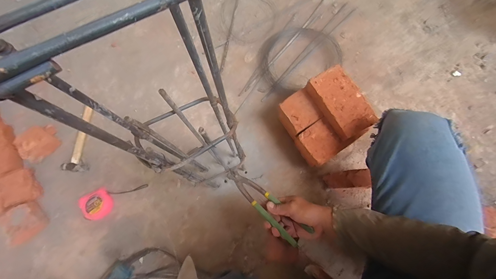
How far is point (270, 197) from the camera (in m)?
0.49
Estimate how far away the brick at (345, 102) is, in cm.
62.2
